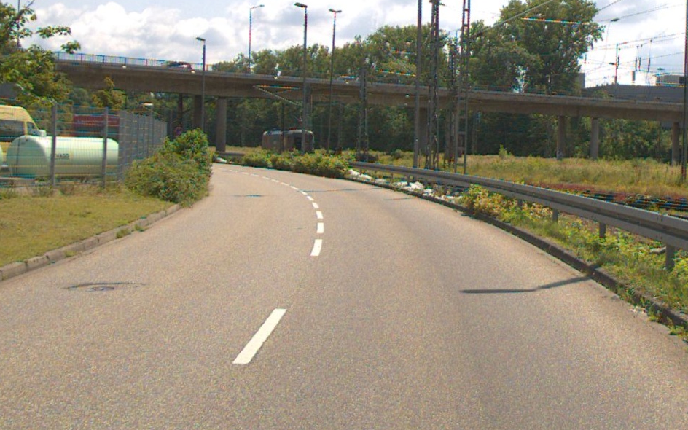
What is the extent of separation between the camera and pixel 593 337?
380 inches

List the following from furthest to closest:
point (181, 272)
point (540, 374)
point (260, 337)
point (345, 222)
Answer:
point (345, 222) → point (181, 272) → point (260, 337) → point (540, 374)

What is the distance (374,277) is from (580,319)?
4.12 metres

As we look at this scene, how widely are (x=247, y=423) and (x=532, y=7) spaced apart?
34.9 meters

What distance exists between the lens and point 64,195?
28.4 meters

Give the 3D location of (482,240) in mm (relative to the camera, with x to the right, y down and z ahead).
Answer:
(2328, 405, 19679)

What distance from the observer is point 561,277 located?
14261mm

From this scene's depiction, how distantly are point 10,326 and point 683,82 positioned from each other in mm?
58379

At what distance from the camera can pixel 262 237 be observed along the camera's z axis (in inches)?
817

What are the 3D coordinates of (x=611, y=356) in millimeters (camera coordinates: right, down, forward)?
(2012, 1022, 8783)

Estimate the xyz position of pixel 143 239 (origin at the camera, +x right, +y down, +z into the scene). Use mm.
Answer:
(-3336, 381, 20290)

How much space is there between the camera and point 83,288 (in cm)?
1371

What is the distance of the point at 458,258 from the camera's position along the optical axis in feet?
54.7

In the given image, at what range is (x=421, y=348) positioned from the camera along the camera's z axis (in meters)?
9.41

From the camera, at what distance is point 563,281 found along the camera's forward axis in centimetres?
1375

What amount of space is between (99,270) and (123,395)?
25.8 feet

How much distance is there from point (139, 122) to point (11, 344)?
29005 millimetres

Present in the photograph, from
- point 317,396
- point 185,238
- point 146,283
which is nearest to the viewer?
point 317,396

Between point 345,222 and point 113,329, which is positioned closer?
point 113,329

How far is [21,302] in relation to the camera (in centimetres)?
1233

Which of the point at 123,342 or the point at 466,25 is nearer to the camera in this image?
the point at 123,342

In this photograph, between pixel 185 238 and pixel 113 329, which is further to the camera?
pixel 185 238

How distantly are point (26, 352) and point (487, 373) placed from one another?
356 centimetres
